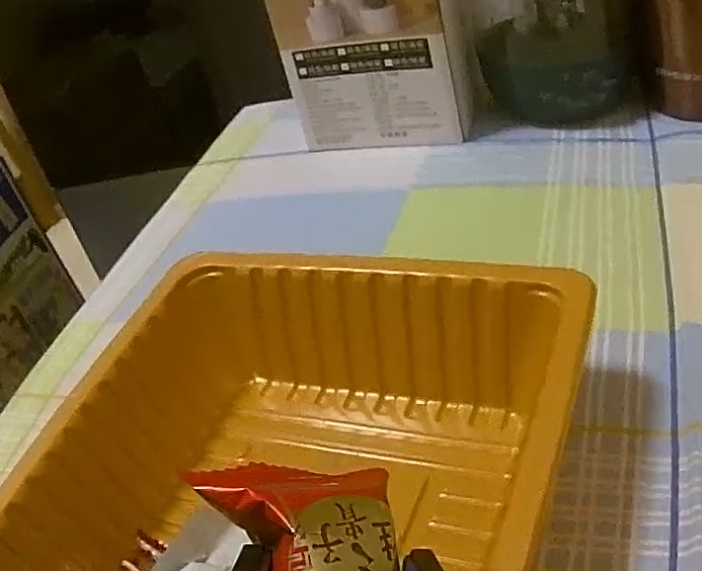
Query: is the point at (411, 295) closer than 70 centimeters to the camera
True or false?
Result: true
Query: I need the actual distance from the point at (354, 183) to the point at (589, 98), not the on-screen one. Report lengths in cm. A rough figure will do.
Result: about 19 centimeters
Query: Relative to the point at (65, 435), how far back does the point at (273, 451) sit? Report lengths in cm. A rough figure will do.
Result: about 5 centimeters
